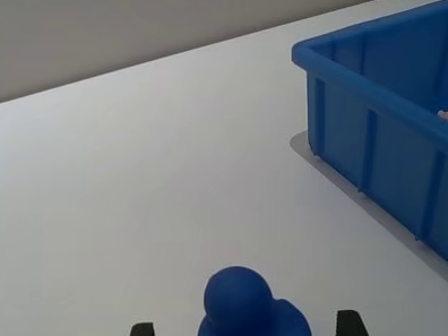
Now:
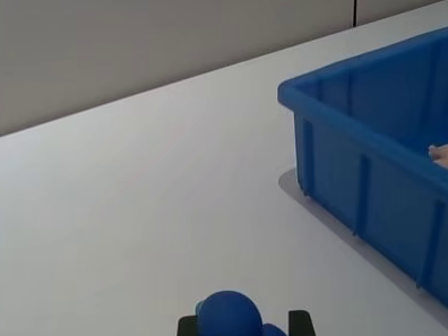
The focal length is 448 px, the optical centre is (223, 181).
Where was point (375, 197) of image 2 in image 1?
[380, 153]
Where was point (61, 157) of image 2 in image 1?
[81, 115]
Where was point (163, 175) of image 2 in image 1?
[179, 133]
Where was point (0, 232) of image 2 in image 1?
[24, 180]
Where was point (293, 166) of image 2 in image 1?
[304, 129]
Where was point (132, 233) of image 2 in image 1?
[148, 184]
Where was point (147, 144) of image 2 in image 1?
[164, 104]
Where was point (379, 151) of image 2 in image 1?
[385, 105]
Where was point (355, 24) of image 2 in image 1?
out of view
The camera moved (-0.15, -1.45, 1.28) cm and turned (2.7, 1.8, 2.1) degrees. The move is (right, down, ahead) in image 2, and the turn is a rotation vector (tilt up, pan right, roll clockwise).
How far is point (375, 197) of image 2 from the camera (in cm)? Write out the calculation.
In image 1: (380, 153)
Lens distortion: small
Corrected for the turn = (380, 153) rotated by (-2.7, -1.8, -2.1) degrees = (363, 169)
Shift in y = 169 - 197 = -28 px
Pixels from centre = 169 - 181 = -12 px
Depth = (focal length * move down - pixels from centre * move ahead) / shift = (448 * (-1.45) - (-12) * 1.28) / (-28) = (-649.6 - (-15.36)) / (-28) = -634.24 / (-28) = 22.7 cm
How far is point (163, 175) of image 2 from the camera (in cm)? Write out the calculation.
In image 1: (179, 133)
Lens distortion: small
Corrected for the turn = (179, 133) rotated by (-2.7, -1.8, -2.1) degrees = (164, 156)
Shift in y = 156 - 175 = -19 px
Pixels from centre = 156 - 181 = -25 px
Depth = (focal length * move down - pixels from centre * move ahead) / shift = (448 * (-1.45) - (-25) * 1.28) / (-19) = (-649.6 - (-32)) / (-19) = -617.6 / (-19) = 32.5 cm
